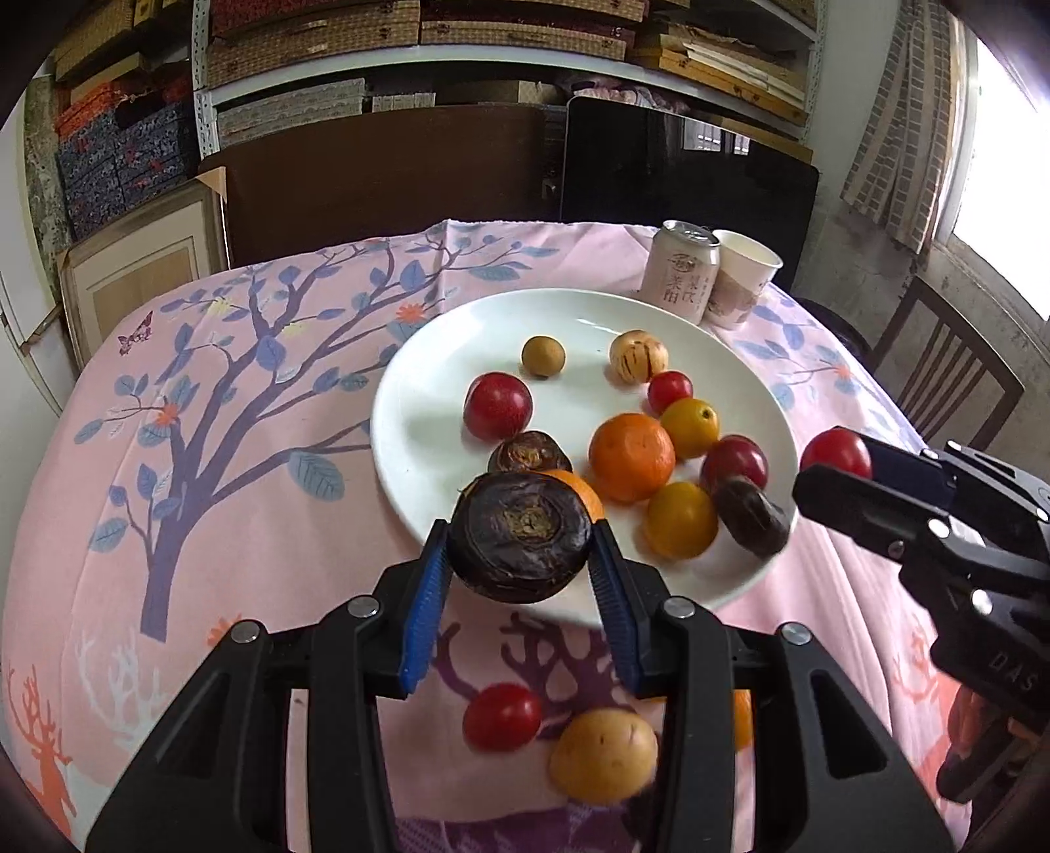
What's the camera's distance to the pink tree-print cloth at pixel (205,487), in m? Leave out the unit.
0.195
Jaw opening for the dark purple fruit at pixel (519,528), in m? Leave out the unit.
0.039
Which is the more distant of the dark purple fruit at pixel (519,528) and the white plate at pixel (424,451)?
white plate
